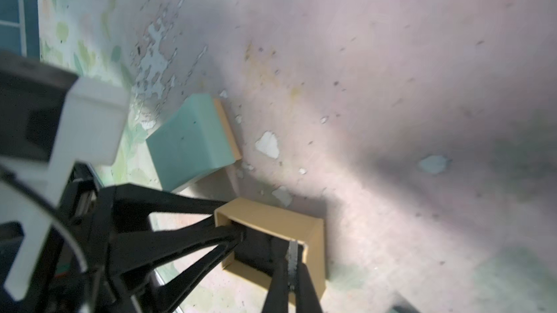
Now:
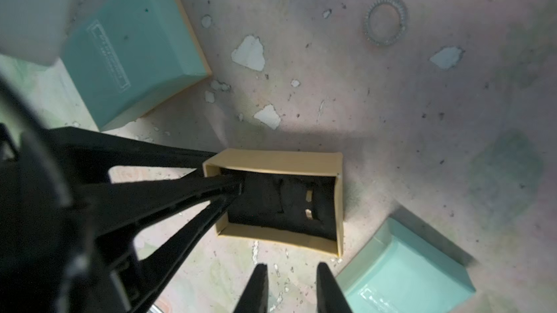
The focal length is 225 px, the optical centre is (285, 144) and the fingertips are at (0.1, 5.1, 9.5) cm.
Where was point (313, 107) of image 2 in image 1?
[317, 192]
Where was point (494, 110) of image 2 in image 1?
[492, 219]
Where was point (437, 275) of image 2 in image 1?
out of view
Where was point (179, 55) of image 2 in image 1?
[212, 154]
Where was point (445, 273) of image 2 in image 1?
out of view
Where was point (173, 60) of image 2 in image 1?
[208, 158]
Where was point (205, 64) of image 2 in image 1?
[235, 152]
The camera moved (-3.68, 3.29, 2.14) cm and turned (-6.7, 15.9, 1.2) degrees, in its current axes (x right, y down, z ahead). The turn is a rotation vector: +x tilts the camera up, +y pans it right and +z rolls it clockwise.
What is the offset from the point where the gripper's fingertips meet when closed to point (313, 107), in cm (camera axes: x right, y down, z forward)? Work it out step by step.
Match in image 1: (317, 192)
Lens distortion: small, but non-square pixels can throw off triangulation
Depth ≈ 13.2 cm
Right of the camera = (x − centre x) × depth / focal length = (313 − 285) × 13.2 / 225 = 1.6 cm
Down from the camera = (y − centre y) × depth / focal length = (107 − 144) × 13.2 / 225 = -2.2 cm
From the fingertips = (right, down, depth) − fingertips = (1.6, -2.2, 13.2) − (0.1, 5.1, 9.5) = (1.5, -7.3, 3.7) cm
Between the fingers? no
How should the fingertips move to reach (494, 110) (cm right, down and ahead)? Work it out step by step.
Match in image 1: (492, 219)
Lens distortion: small
With the camera's turn undone = (492, 219) rotated by (6.7, -15.9, -1.2) degrees = (396, 177)
Shift in x = 396 − 494 = -98 px
Pixels from centre = 396 − 285 = 111 px
Depth = (focal length × move right − pixels from centre × move ahead) / shift = (225 × (-3.68) − 111 × 2.14) / (-98) = (-828 − 237.54) / (-98) = -1065.54 / (-98) = 10.9 cm
Right of the camera = (x − centre x) × depth / focal length = (494 − 285) × 10.9 / 225 = 10.1 cm
Down from the camera = (y − centre y) × depth / focal length = (110 − 144) × 10.9 / 225 = -1.6 cm
From the fingertips = (right, down, depth) − fingertips = (10.1, -1.6, 10.9) − (0.1, 5.1, 9.5) = (10.0, -6.7, 1.4) cm
Between the fingers? no
